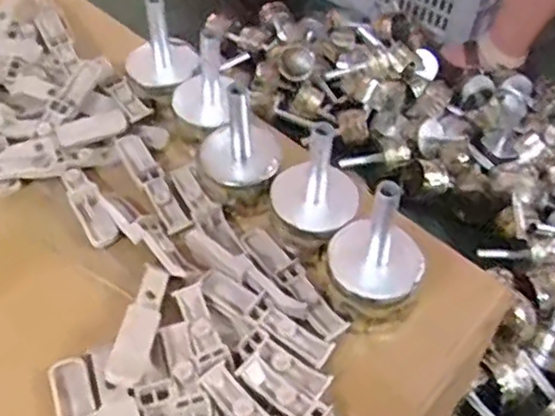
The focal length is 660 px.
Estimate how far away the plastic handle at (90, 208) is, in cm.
48.9
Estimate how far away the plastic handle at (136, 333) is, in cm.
41.0
